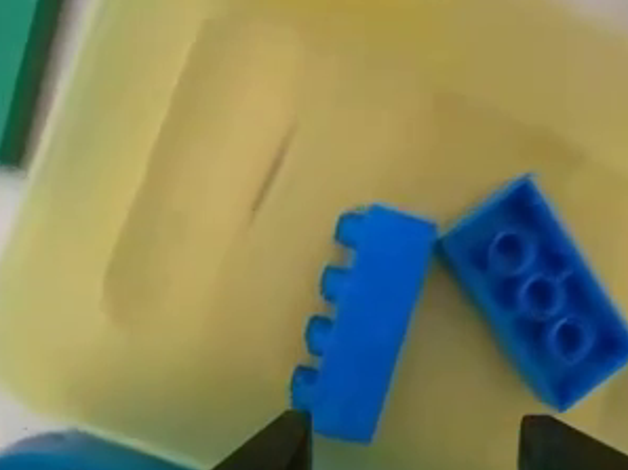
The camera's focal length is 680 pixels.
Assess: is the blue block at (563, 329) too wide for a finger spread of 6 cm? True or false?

false

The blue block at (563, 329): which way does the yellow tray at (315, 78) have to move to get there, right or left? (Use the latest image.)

right

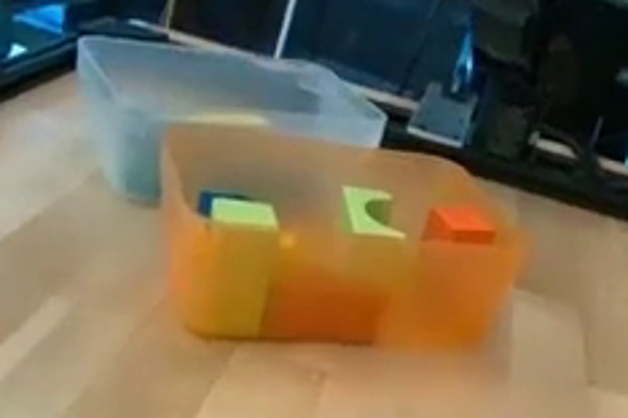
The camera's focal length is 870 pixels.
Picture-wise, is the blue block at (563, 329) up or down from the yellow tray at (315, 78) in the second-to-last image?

down

